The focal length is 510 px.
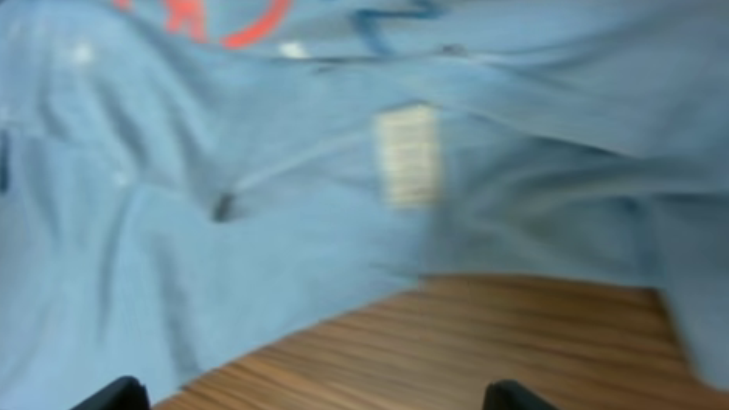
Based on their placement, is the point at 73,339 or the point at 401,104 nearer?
the point at 401,104

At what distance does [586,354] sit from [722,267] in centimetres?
6.6

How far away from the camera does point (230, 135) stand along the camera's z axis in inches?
11.19

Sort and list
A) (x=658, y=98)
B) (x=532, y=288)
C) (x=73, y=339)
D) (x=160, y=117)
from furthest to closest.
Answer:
(x=73, y=339)
(x=160, y=117)
(x=532, y=288)
(x=658, y=98)

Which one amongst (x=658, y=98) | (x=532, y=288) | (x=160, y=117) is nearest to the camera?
(x=658, y=98)

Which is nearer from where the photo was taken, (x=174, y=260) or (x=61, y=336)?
(x=174, y=260)

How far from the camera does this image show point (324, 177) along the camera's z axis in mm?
270

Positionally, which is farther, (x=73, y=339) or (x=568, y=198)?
(x=73, y=339)

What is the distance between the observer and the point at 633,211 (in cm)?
22.9

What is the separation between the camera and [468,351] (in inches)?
10.19

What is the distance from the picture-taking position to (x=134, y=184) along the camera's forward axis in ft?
1.015

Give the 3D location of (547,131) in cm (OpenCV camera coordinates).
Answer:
(8.1, -3.3, 23.5)

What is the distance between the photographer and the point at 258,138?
0.915ft

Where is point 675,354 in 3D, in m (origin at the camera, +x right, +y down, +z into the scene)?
(0.135, 0.066, 0.231)

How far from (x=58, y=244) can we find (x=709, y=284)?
379 millimetres

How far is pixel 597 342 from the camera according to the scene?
0.787 ft

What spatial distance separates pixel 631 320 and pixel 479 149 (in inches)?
4.01

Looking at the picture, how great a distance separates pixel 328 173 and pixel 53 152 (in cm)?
20.4

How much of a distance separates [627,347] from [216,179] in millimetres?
226

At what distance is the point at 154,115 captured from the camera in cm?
29.8

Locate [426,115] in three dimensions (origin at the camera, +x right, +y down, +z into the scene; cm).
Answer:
(2.9, -4.3, 25.0)

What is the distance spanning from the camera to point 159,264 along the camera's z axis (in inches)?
12.27

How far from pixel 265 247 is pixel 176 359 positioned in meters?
0.106
